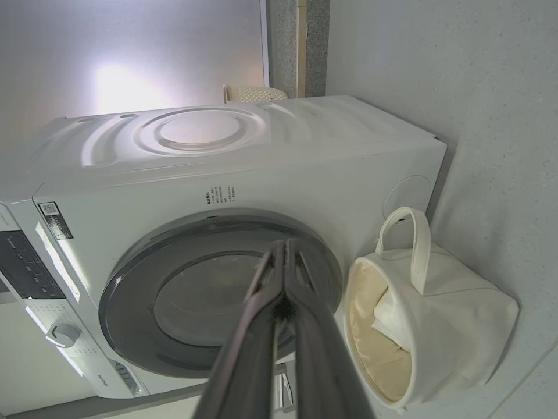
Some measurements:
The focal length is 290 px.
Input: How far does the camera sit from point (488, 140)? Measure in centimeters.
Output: About 49.2 cm.
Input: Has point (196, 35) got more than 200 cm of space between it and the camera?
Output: no
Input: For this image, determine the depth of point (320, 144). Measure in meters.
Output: Maybe 0.561 m.
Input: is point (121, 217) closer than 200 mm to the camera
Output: no
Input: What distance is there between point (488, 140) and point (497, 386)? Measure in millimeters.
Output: Straight line: 467 mm.
